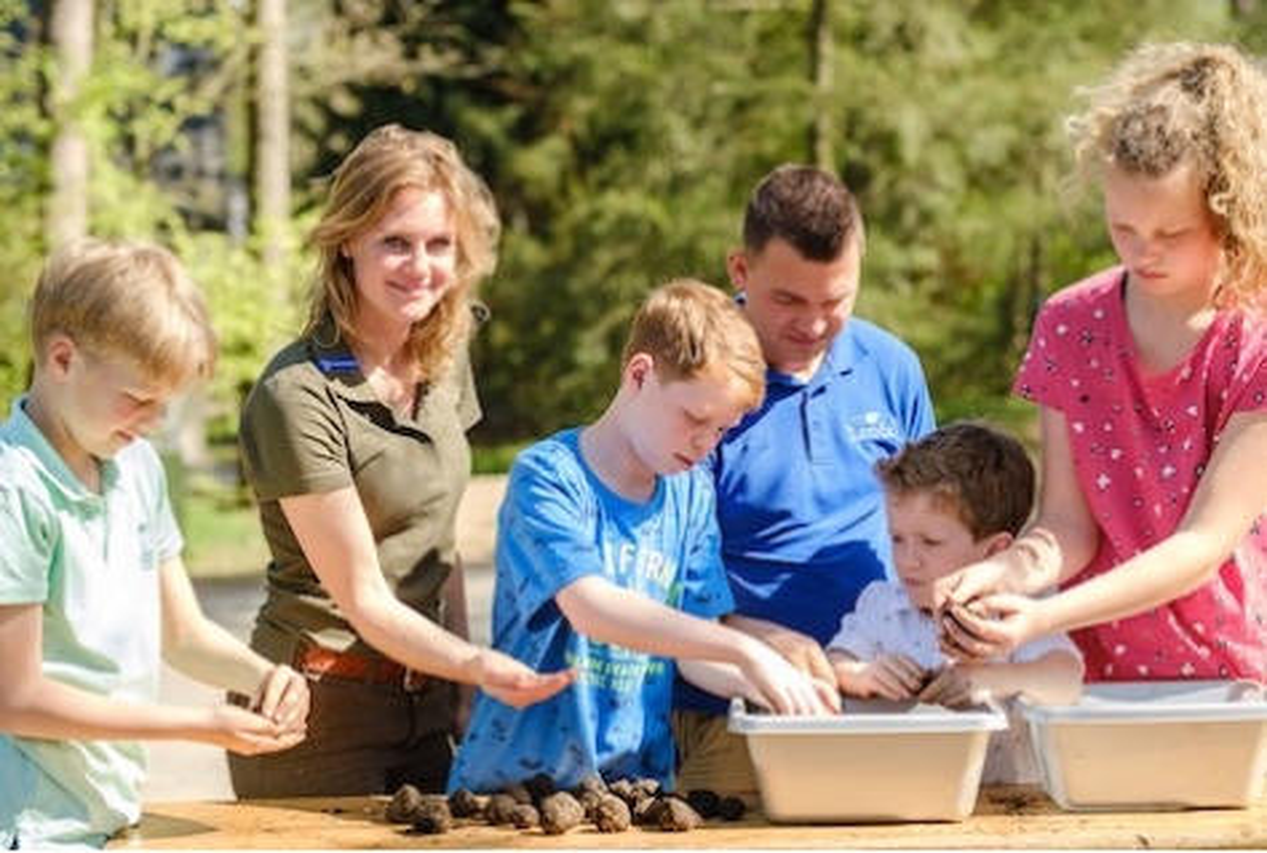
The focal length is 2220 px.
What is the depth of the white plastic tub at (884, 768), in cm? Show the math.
Edges: (727, 725), (1009, 725)
Physical size ~ 40.1 cm
Size in the image = 1009 - 727 = 282 px
Depth = focal length * physical size / size in the image = 2220 * 40.1 / 282 = 315.7 cm
